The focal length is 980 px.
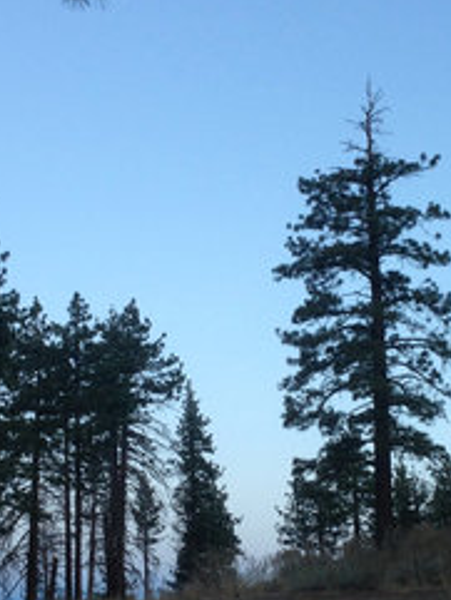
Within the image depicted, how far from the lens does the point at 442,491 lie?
149 ft

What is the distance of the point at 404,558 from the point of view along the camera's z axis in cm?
1694

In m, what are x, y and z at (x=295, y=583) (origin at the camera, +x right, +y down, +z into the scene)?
(1.28, 5.21, 17.46)

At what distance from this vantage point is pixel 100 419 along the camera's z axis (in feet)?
126

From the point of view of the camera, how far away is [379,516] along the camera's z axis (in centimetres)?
2403

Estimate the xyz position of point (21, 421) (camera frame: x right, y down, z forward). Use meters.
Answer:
(-7.41, 4.49, 35.55)

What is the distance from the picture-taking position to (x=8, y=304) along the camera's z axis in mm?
35262

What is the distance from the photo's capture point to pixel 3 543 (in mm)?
38702

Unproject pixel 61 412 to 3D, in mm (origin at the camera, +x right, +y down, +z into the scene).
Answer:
(-6691, 4631, 39874)

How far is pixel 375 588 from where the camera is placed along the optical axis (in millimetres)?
15294

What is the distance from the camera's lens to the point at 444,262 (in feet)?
86.3

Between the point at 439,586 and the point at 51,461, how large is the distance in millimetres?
29572

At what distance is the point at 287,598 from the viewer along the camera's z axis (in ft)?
47.4
